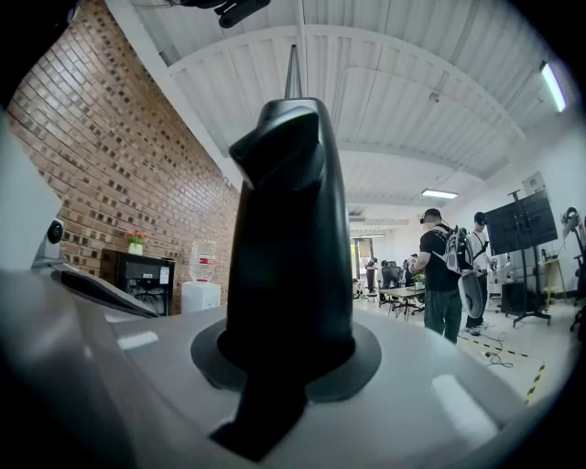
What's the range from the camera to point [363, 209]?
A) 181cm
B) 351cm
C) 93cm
B)
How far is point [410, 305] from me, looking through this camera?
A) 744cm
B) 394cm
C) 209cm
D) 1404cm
C)
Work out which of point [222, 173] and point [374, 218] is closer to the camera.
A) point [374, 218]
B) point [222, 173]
B)
